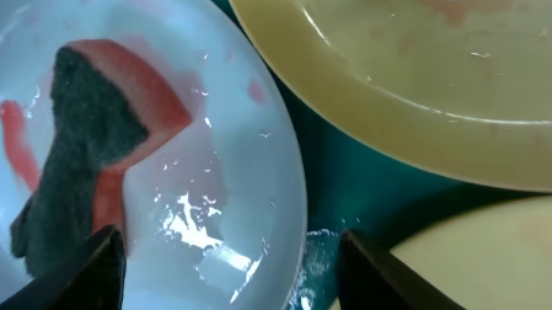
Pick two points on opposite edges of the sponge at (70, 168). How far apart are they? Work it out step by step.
Physical size: about 9.5 cm
Endpoints: (14, 254), (142, 59)
Size in the image = sqrt((142 - 14)^2 + (254 - 59)^2) = 233 px
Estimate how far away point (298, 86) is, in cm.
12.4
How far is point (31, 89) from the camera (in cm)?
18.7
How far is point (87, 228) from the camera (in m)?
0.160
